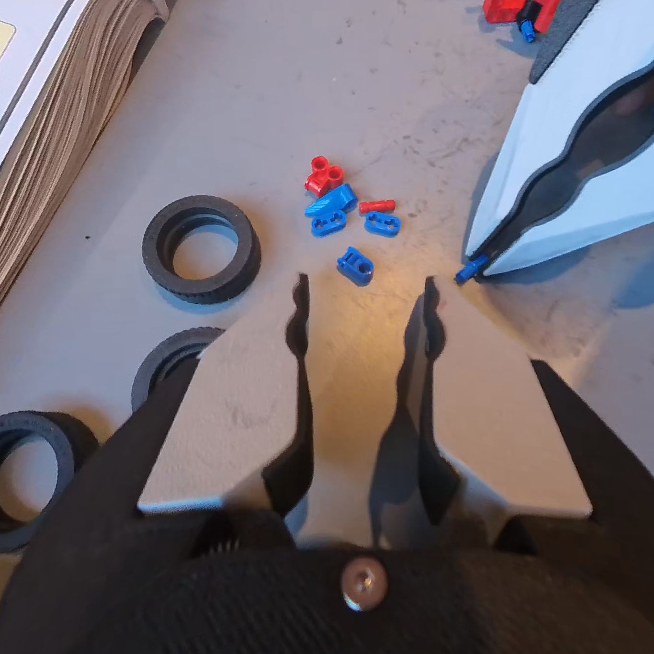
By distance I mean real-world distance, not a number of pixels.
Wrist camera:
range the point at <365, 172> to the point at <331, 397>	10.2 centimetres.
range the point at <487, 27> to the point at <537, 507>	23.4 centimetres.
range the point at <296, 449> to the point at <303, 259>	10.5 centimetres.
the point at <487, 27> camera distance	18.9 centimetres.
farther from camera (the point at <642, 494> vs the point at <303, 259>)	The point at <303, 259>.
